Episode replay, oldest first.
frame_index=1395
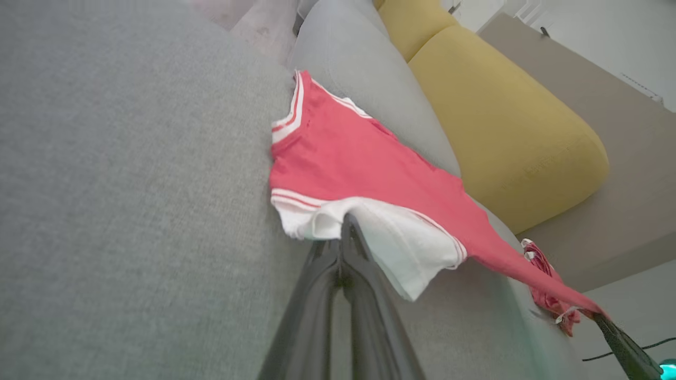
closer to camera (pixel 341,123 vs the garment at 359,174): the garment at 359,174
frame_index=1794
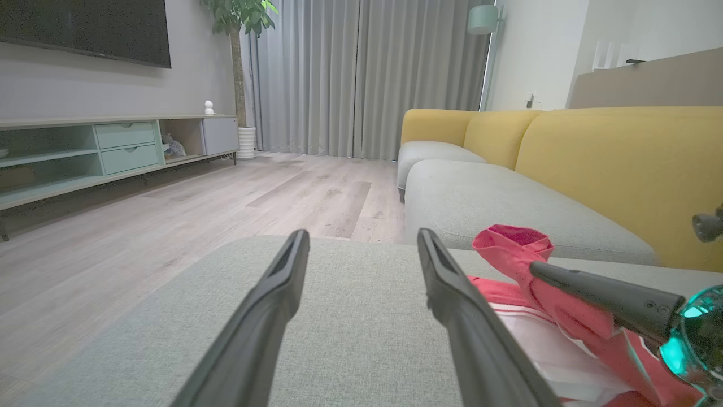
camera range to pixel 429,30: 3.158 m
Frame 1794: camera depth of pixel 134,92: 1.974 m
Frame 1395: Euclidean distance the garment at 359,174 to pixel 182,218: 0.163 m
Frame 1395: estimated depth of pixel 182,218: 0.152 m
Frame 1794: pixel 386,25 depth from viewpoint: 3.198 m
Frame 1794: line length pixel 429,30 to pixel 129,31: 2.892 m
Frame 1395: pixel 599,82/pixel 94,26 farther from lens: pixel 599,82
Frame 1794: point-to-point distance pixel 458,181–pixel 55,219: 2.030 m
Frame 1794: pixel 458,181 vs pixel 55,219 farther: pixel 55,219
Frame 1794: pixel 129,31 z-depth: 1.797 m
